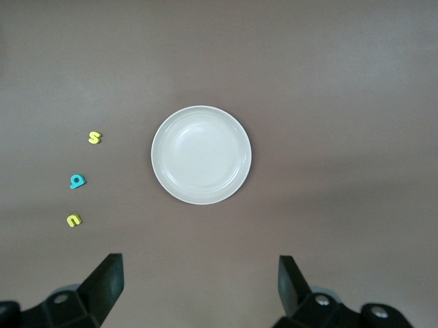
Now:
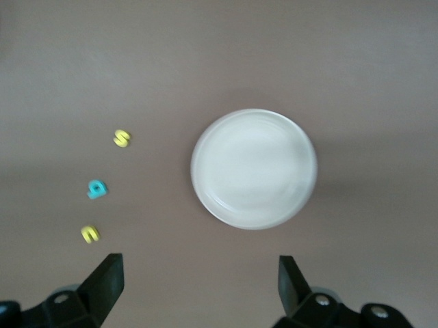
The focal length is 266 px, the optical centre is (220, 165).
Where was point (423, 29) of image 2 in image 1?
[326, 35]
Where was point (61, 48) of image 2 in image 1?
[43, 69]
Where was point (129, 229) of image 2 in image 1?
[105, 214]
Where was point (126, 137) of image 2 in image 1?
[99, 137]
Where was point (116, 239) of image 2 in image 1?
[95, 224]
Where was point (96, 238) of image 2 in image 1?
[78, 222]
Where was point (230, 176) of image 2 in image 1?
[185, 163]
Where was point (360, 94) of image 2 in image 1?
[284, 89]
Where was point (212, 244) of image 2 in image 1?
[176, 223]
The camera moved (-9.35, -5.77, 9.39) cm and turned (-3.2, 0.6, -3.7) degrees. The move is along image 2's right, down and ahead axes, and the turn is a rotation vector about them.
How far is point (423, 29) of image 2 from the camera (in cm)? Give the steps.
Same point in image 1: (326, 35)
Lens distortion: small
Corrected for the turn = (326, 35) rotated by (3.2, -0.6, 3.7) degrees = (335, 24)
Disparity in x = 335 - 423 = -88 px
Pixels from centre = 335 - 220 = 115 px
Depth = (focal length * move right - pixels from centre * move ahead) / disparity = (266 * (-9.35) - 115 * 9.39) / (-88) = (-2487.1 - 1079.85) / (-88) = -3566.95 / (-88) = 40.5 cm
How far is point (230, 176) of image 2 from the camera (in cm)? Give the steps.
Same point in image 1: (185, 163)
Lens distortion: small
Corrected for the turn = (185, 163) rotated by (3.2, -0.6, 3.7) degrees = (183, 146)
Disparity in x = 183 - 230 = -47 px
Pixels from centre = 183 - 220 = -37 px
Depth = (focal length * move right - pixels from centre * move ahead) / disparity = (266 * (-9.35) - (-37) * 9.39) / (-47) = (-2487.1 - (-347.43)) / (-47) = -2139.67 / (-47) = 45.5 cm
